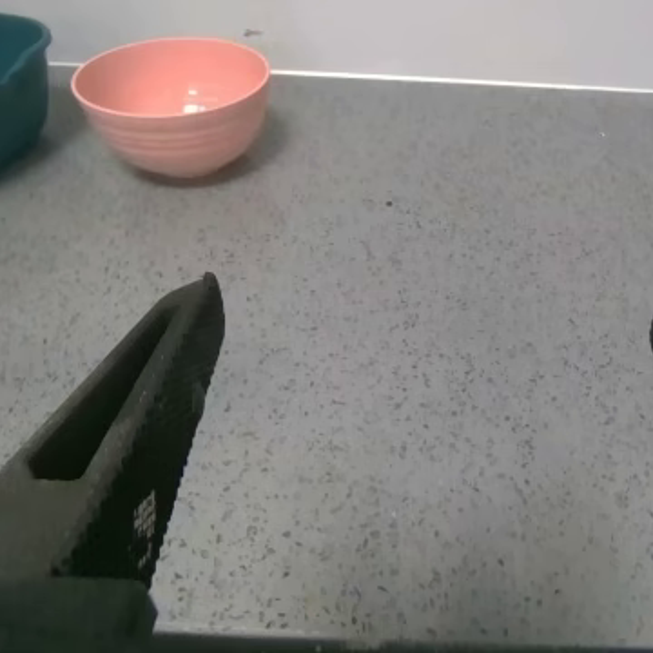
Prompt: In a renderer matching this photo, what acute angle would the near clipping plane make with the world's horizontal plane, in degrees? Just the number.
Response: 45

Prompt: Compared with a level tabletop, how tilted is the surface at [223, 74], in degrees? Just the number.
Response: 62

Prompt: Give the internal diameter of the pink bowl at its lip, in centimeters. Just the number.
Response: 13.7

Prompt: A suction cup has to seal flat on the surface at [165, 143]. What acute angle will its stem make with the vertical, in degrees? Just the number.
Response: 73

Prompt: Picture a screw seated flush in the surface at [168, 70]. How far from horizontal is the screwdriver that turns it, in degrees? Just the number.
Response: 23

